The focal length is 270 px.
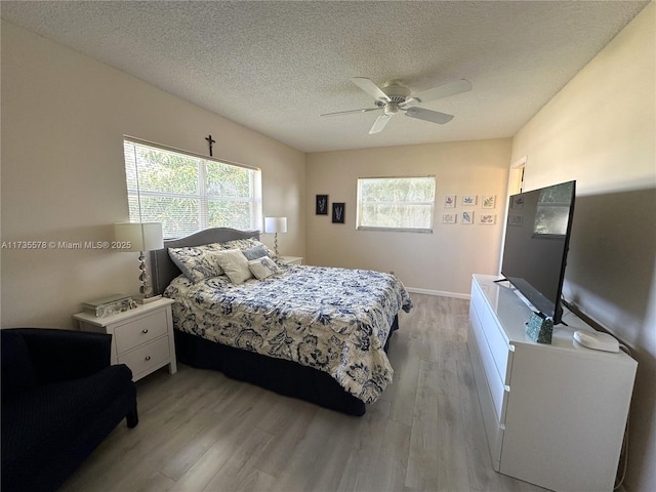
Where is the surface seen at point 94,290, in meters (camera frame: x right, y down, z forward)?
(-1.84, 0.35, 2.14)

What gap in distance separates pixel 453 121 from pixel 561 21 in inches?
69.7

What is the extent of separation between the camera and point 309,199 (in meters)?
5.29

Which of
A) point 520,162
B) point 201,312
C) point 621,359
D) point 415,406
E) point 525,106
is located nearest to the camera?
point 621,359

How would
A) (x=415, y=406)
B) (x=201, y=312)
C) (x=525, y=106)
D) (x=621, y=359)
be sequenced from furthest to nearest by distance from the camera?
1. (x=525, y=106)
2. (x=201, y=312)
3. (x=415, y=406)
4. (x=621, y=359)

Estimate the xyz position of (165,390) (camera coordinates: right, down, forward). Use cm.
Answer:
(-127, 113, 213)

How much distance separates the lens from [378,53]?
191cm

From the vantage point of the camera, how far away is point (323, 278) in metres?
3.07

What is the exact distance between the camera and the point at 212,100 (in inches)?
109

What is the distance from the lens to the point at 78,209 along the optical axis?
202 cm

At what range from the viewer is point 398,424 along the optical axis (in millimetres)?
1804

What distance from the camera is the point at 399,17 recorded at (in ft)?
5.08

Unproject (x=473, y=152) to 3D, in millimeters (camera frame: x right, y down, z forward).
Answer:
(2204, -1425, 4121)

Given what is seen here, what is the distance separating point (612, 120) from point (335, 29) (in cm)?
178

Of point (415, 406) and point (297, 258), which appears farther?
point (297, 258)

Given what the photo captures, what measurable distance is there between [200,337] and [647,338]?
2.85 metres

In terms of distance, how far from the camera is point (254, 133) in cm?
380

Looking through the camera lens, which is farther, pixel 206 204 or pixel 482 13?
pixel 206 204

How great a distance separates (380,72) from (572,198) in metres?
1.61

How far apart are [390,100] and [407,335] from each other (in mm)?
2408

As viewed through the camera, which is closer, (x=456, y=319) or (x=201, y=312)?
(x=201, y=312)

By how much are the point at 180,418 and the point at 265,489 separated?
83cm

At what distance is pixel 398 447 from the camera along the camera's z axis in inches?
64.3
